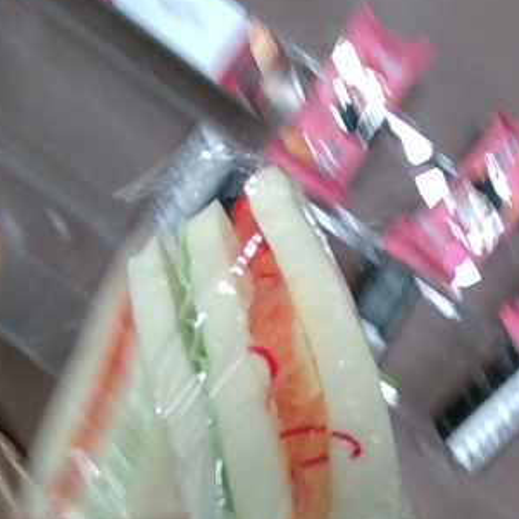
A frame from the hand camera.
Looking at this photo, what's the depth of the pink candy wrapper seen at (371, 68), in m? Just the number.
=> 0.421
